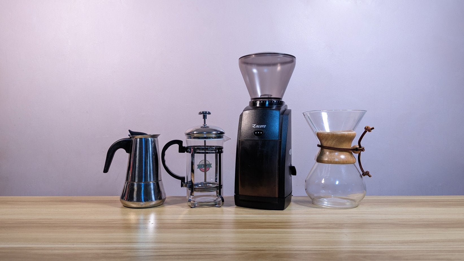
<question>Is the camera more than 2600 millimeters away from the surface at x=346, y=93? Return JSON.</question>
<answer>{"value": false}</answer>
<question>Is the camera more than 500 millimeters away from the chrome french press lid? Return JSON.</question>
<answer>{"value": true}</answer>
<question>Is the camera more than 530 millimeters away from the french press? Return JSON.</question>
<answer>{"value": true}</answer>
<question>Is the camera more than 600 millimeters away from the surface at x=158, y=192? Return JSON.</question>
<answer>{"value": true}</answer>
<question>Is the camera more than 300 millimeters away from the burr coffee grinder at x=265, y=133? Return JSON.</question>
<answer>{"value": true}</answer>
<question>Is the camera more than 2000 millimeters away from the stainless steel moka pot? Return JSON.</question>
<answer>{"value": false}</answer>
<question>I want to know how far the chemex pour over carafe at x=336, y=159 is from the camera. (Unit: millimetres) Return JSON.</question>
<answer>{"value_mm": 829}</answer>
